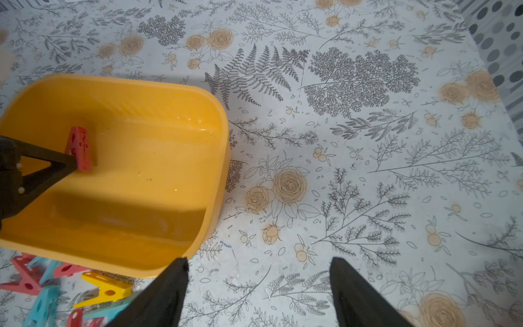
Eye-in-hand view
In the camera picture, the vertical way to aim at the teal clothespin at column 42, row 312 is down.
Relative to the jaws and in their own frame, the red clothespin at column 77, row 148 is 23 centimeters left, 0 centimeters up and 15 centimeters forward.
In the gripper's forward direction, the gap from the tips to the teal clothespin at column 42, row 312 measures 4 centimeters.
Compared with the jaws, the teal clothespin at column 42, row 312 is off to the left.
